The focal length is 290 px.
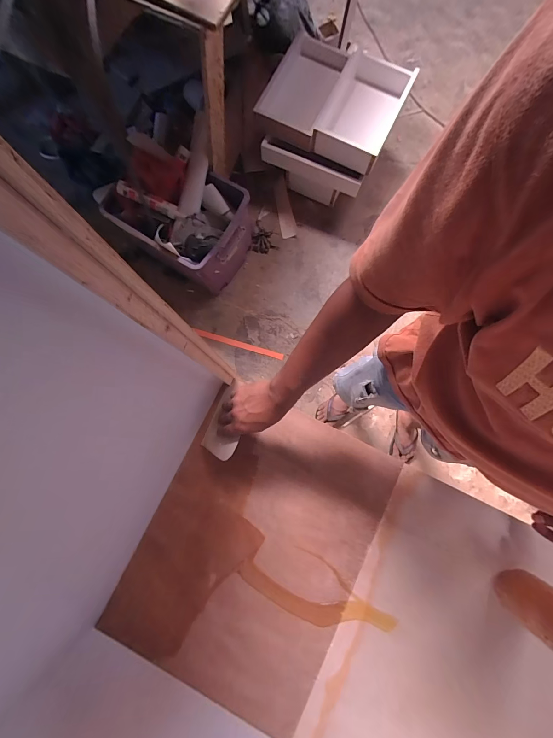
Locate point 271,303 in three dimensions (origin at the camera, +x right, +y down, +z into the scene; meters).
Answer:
(-0.023, -0.307, 1.374)

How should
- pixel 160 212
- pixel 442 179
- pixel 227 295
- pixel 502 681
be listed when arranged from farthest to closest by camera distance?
1. pixel 227 295
2. pixel 160 212
3. pixel 502 681
4. pixel 442 179

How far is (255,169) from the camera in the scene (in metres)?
1.404

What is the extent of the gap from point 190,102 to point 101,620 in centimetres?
218.6

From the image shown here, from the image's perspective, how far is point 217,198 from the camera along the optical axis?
1185 mm

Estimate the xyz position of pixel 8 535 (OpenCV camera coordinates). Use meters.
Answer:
(-0.491, 0.305, 0.538)

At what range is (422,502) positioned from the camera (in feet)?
1.957

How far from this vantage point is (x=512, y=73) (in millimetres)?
130

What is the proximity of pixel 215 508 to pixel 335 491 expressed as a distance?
0.249 meters

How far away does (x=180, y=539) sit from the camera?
58.8 centimetres

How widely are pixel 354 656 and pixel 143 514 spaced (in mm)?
536

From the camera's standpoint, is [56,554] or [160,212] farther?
[160,212]

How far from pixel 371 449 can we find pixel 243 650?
0.452m

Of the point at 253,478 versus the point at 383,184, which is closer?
the point at 253,478

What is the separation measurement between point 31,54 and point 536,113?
1699mm

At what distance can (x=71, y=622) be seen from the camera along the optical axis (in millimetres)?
540

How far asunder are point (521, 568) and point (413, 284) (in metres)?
0.632

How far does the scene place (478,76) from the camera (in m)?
1.346

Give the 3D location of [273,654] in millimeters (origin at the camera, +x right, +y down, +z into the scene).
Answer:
(-6, 538, 553)

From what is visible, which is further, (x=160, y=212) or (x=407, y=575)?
(x=160, y=212)

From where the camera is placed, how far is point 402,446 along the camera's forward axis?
48.30 inches

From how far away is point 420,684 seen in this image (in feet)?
1.765

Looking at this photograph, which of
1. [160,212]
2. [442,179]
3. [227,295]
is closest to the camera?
[442,179]
